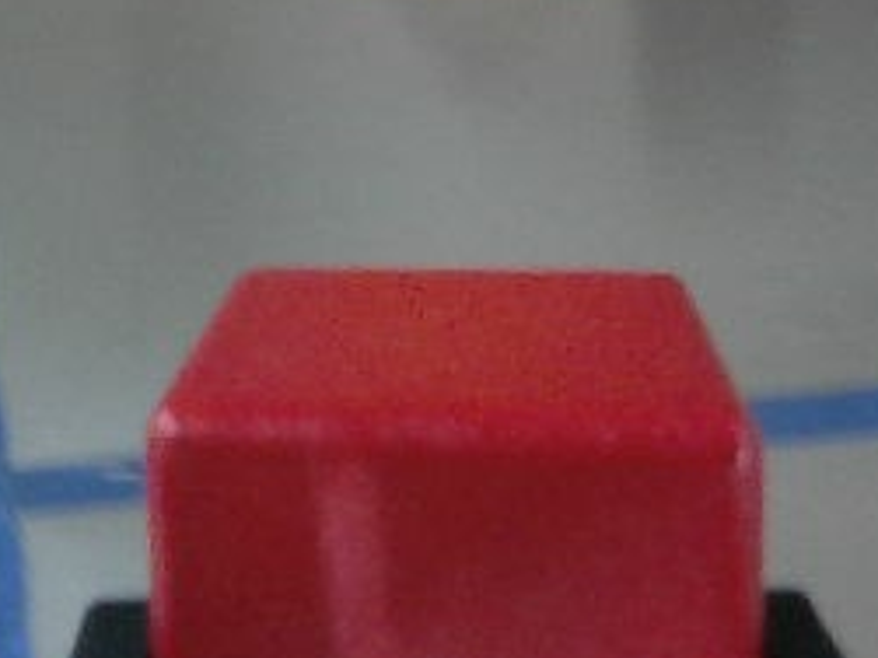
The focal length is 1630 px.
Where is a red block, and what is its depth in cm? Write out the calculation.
Location: (459, 498)
Opposite edges: (155, 603), (757, 603)
Size in pixels = 757 − 155 = 602 px
True size ≈ 5.0 cm
Depth = focal length × true size / size in pixels = 1630 × 5.0 / 602 = 13.5 cm
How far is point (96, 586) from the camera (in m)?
0.321
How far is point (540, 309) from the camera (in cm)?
15.9
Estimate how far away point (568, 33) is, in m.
0.295
